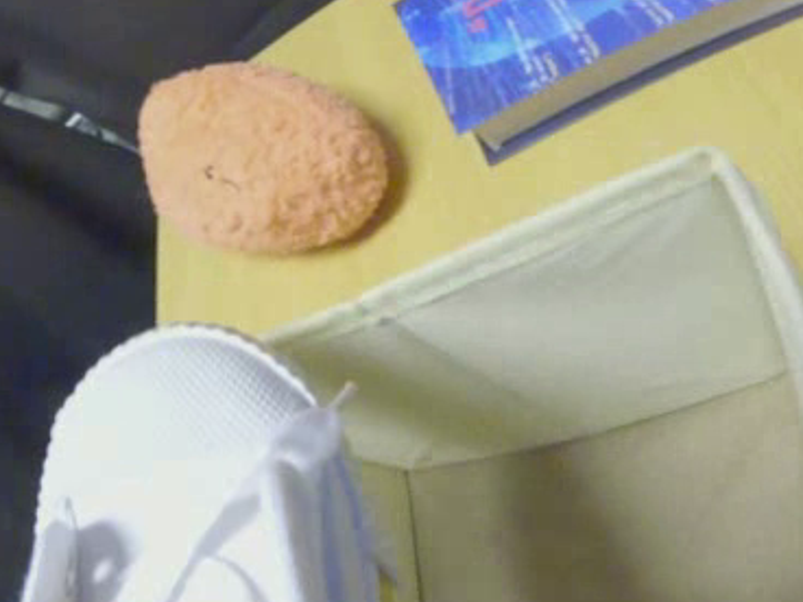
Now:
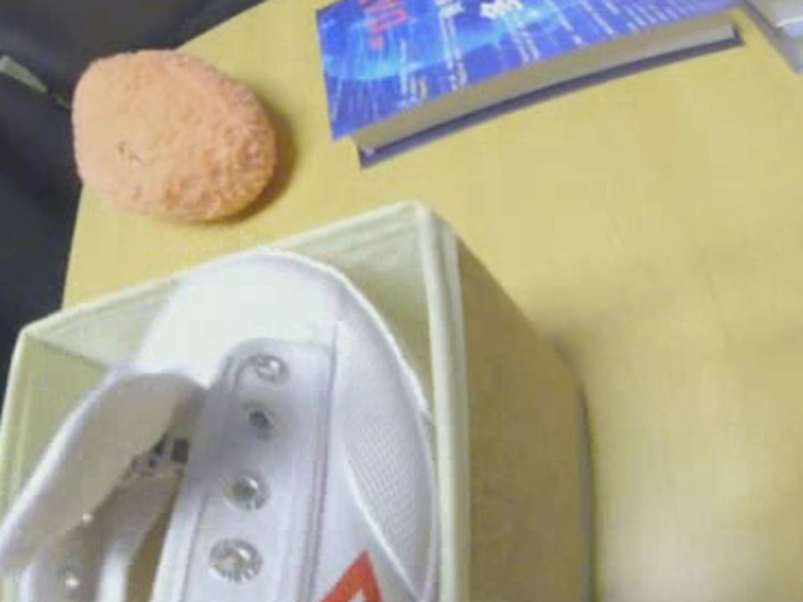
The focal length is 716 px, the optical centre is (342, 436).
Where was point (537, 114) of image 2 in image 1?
[684, 81]
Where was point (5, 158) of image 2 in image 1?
[66, 205]
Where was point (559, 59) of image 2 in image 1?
[696, 19]
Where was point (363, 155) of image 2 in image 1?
[488, 151]
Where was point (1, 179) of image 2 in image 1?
[65, 229]
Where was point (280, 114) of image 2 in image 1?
[379, 119]
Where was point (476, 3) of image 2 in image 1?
out of view
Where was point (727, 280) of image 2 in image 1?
out of view
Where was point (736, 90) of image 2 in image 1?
out of view
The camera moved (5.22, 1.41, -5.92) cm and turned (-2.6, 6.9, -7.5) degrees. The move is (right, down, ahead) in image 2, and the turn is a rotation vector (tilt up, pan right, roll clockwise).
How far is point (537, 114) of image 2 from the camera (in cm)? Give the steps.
Same point in image 1: (684, 81)
Lens distortion: too large to triangulate
Depth ~ 37.2 cm
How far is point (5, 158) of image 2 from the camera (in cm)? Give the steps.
Same point in image 1: (66, 205)
Lens distortion: too large to triangulate
Depth ~ 66.1 cm
